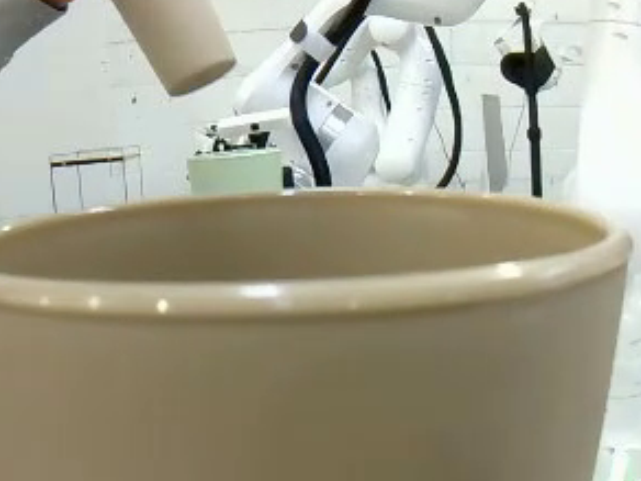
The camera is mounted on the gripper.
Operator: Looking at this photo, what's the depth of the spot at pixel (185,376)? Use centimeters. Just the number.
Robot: 6.2
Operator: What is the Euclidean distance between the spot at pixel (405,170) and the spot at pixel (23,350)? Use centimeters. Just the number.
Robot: 187.5
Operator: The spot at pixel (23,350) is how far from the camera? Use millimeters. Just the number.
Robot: 66
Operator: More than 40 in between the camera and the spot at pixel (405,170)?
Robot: yes
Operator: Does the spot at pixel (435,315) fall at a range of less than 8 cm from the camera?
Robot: yes
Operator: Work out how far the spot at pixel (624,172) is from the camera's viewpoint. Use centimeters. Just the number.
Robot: 73.3
